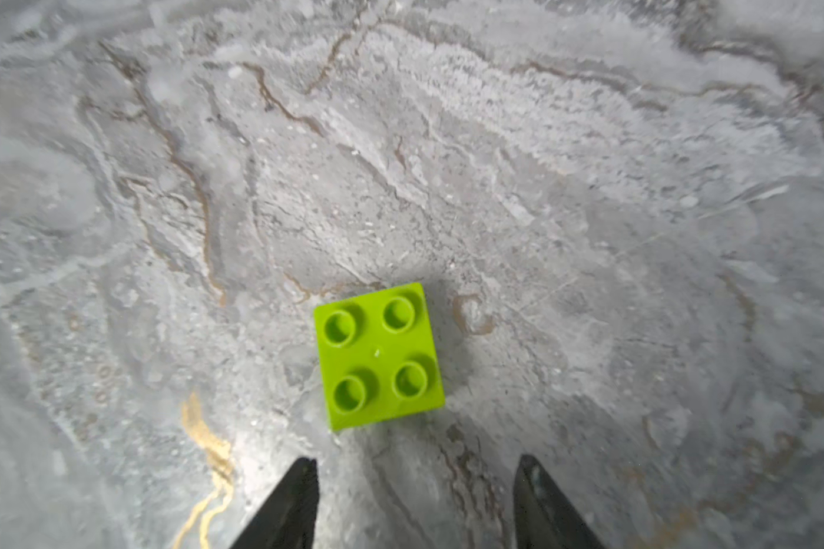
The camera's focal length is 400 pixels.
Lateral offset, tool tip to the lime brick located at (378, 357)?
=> Something like 1.1 centimeters to the left.
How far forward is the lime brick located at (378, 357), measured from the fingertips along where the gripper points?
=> Still 1.9 centimeters.
